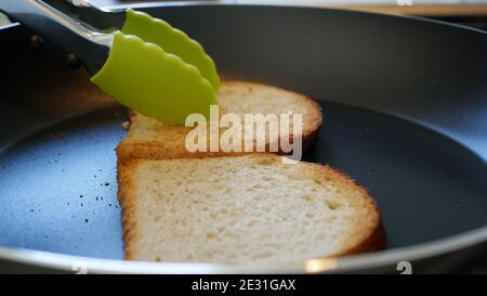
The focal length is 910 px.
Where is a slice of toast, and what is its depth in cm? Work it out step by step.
Pixel: (244, 210)
Opposite edges: (122, 206), (380, 219)
Size in the image = √((380 − 122)² + (219 − 206)²) = 258 px
Physical size ≈ 11.0 cm
Distance from the camera = focal length × physical size / size in the image = 910 × 11.0 / 258 = 38.8 cm
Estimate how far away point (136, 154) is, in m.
0.449
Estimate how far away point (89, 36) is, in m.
0.445
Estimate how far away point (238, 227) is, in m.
0.373
